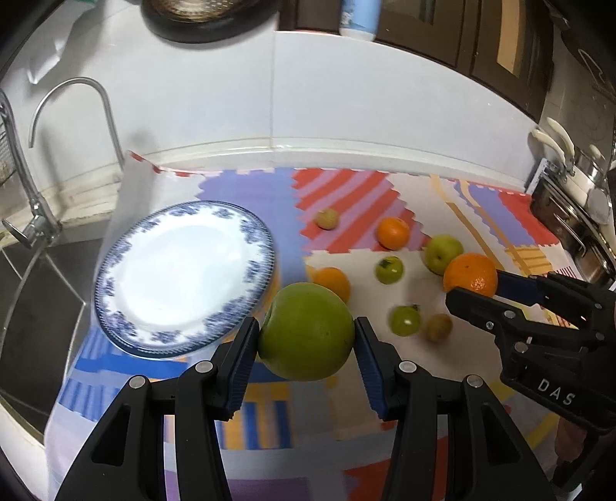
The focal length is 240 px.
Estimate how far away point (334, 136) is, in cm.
36.4
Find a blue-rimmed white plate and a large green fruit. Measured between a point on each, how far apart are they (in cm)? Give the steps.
Blue-rimmed white plate: at (184, 275), depth ≈ 23.1 cm
Large green fruit: at (307, 338), depth ≈ 9.3 cm
Gap across the image ≈ 13.1 cm
Depth gap = 23.1 - 9.3 = 13.8 cm
Total distance = √(gap across the image² + depth gap²) = √(13.1² + 13.8²) = 19.0 cm
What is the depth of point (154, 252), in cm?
24.7
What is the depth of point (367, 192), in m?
0.367
